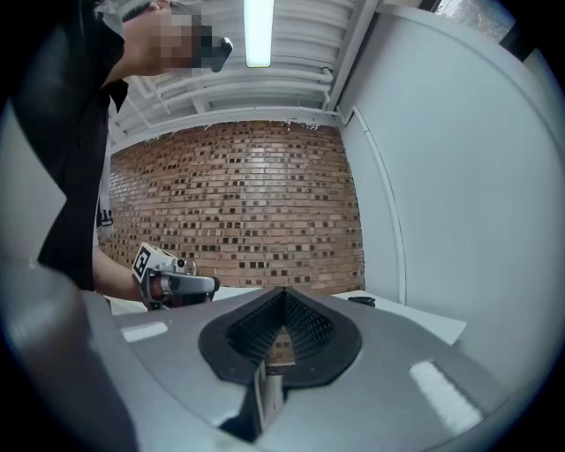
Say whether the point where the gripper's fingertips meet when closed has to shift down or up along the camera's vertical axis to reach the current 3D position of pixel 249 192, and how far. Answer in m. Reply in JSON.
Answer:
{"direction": "up", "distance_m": 0.300}

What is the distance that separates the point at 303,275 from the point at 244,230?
0.558 metres

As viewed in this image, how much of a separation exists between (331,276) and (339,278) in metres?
0.072

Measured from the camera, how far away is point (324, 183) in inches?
44.95

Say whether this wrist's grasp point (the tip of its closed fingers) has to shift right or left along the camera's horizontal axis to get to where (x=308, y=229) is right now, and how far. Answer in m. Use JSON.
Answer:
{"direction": "right", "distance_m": 0.190}

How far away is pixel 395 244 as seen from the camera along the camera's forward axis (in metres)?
0.696

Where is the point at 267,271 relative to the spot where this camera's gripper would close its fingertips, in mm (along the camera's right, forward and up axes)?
(-127, 841, -312)

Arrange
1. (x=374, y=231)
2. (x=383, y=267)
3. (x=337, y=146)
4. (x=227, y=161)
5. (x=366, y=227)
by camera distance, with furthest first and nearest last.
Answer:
1. (x=337, y=146)
2. (x=227, y=161)
3. (x=366, y=227)
4. (x=374, y=231)
5. (x=383, y=267)

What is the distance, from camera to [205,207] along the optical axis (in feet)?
3.317

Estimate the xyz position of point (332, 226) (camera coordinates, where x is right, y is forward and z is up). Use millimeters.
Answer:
(386, 1061, -36)

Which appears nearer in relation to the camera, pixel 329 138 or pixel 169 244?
pixel 169 244

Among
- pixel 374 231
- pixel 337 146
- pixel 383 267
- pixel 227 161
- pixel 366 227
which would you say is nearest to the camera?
pixel 383 267

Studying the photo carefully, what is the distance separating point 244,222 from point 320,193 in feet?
2.178

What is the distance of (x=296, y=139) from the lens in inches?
48.48

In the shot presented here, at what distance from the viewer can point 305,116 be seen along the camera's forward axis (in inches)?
52.19

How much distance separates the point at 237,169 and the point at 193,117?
93.9 centimetres

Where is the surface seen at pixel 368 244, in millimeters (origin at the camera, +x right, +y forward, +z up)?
(673, 975, -179)

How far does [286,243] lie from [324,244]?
0.985 feet

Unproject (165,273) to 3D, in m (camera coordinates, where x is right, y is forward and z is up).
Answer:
(-0.206, 0.177, -0.088)

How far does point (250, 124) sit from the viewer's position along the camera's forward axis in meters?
1.241

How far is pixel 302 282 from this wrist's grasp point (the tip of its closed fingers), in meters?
0.944

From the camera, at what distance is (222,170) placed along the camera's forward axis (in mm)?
1091

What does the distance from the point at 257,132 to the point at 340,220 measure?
118.1cm

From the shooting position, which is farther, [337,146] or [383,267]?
[337,146]

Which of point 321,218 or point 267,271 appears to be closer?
point 267,271

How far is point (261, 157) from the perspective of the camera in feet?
3.768

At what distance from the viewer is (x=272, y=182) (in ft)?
3.613
